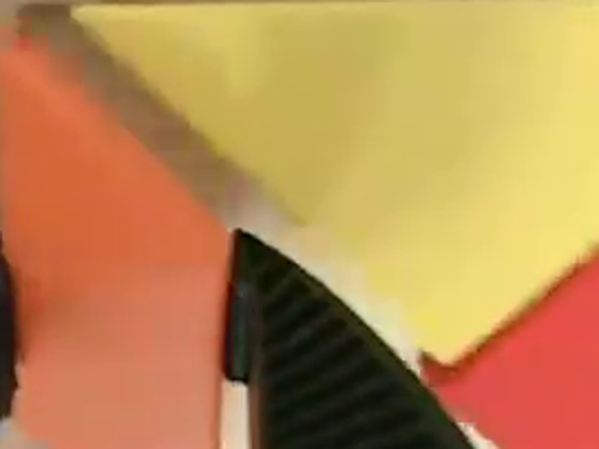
the spot at pixel column 575, row 381 depth beyond the spot at pixel column 9, row 297 = 0.03 m
the spot at pixel column 511, row 374 depth value = 0.14 m
camera proximity the spot at pixel column 593, row 237 vs the orange triangle at column 100, row 202 = the orange triangle at column 100, row 202
the spot at pixel column 334, row 164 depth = 0.12 m
the spot at pixel column 513, row 171 range from camera = 0.13 m
range to the spot at pixel column 593, row 71 = 0.12 m
spatial distance the spot at pixel column 575, row 381 to the orange triangle at column 100, row 202 = 0.07 m
